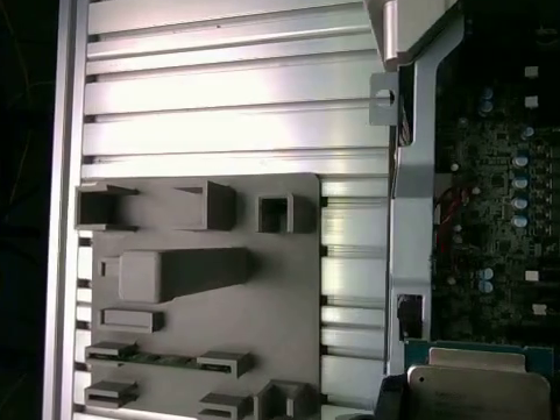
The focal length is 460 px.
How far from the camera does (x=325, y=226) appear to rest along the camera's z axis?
0.330m

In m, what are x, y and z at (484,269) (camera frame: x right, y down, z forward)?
(0.128, 0.037, 0.282)

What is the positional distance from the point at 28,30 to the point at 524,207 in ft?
5.535

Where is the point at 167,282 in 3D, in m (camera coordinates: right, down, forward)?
(-0.058, 0.037, 0.238)

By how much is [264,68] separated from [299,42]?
32 millimetres

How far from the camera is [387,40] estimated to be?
0.193 m

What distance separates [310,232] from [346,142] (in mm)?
68

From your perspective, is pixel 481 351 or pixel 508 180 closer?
pixel 481 351

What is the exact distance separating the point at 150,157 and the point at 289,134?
0.396ft

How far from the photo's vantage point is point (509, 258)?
28.3cm

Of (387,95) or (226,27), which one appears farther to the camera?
(226,27)

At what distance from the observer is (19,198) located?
1.530 m

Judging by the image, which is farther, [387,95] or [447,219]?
[447,219]

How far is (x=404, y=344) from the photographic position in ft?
0.558

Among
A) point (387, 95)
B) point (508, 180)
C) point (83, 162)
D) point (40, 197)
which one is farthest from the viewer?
point (40, 197)

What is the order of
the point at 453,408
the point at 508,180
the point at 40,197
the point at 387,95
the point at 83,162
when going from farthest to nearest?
the point at 40,197, the point at 83,162, the point at 508,180, the point at 387,95, the point at 453,408

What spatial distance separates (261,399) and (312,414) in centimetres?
4.2

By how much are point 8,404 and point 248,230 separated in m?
1.563

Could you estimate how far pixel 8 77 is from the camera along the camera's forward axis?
61.28 inches

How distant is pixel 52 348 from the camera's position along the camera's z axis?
1.268 feet

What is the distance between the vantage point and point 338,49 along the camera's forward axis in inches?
12.92

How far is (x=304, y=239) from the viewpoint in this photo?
1.078 feet

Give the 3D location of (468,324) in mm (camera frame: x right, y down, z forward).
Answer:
(121, 73, 289)
